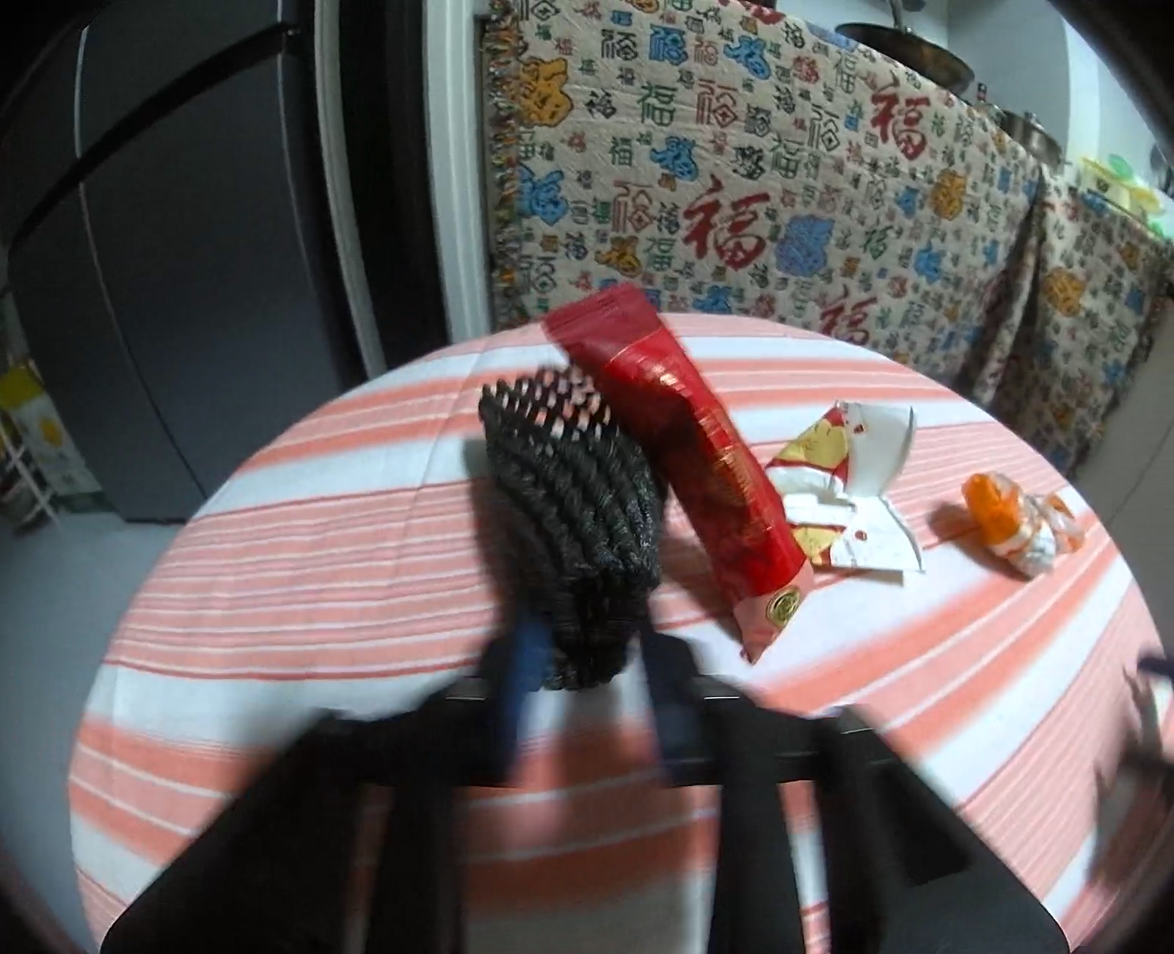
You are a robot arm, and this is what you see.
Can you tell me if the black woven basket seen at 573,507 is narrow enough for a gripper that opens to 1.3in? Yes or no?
No
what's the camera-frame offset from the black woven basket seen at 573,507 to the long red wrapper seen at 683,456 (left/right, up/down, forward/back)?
Right 1.2in, up 0.6in and forward 0.5in
